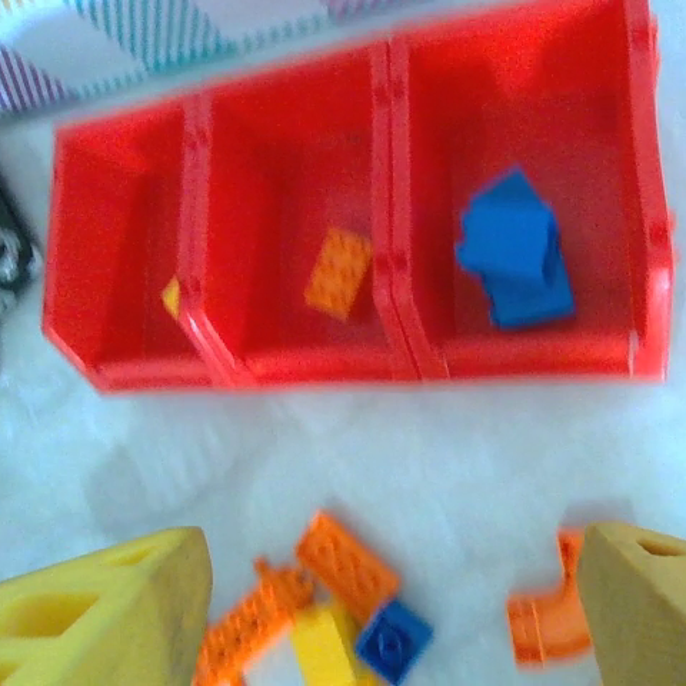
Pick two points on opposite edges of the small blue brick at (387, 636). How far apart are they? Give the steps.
Real size ≈ 3.1 cm
Opposite edges: (369, 622), (415, 658)
Size in pixels = √((415 - 369)² + (658 - 622)²) = 58 px
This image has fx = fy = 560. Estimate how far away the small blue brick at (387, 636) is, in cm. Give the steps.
Distance from the camera = focal length × real size / size in pixels = 560 × 3.1 / 58 = 29.9 cm
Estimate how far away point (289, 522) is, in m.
0.36
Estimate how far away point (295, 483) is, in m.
0.36
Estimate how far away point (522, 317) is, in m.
0.29
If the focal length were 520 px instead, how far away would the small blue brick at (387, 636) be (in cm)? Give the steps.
Distance from the camera = focal length × real size / size in pixels = 520 × 3.1 / 58 = 27.8 cm
